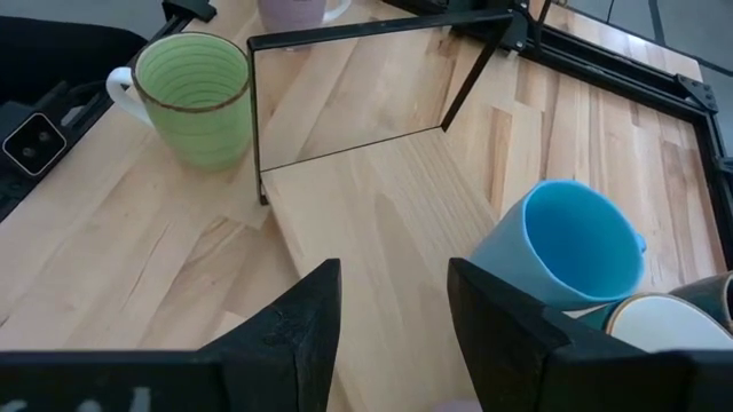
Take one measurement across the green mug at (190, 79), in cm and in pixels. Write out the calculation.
Real size ~ 11.1 cm
Endpoints: (189, 32), (194, 164)
Size in pixels = sqrt((194 - 189)**2 + (164 - 32)**2) = 132 px
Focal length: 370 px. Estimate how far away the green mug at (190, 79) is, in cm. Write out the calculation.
Distance = focal length * real size / size in pixels = 370 * 11.1 / 132 = 31.1 cm
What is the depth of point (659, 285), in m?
0.416
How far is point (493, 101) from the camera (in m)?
0.504
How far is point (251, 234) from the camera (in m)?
0.346
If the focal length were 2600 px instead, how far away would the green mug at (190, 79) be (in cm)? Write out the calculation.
Distance = focal length * real size / size in pixels = 2600 * 11.1 / 132 = 218.6 cm
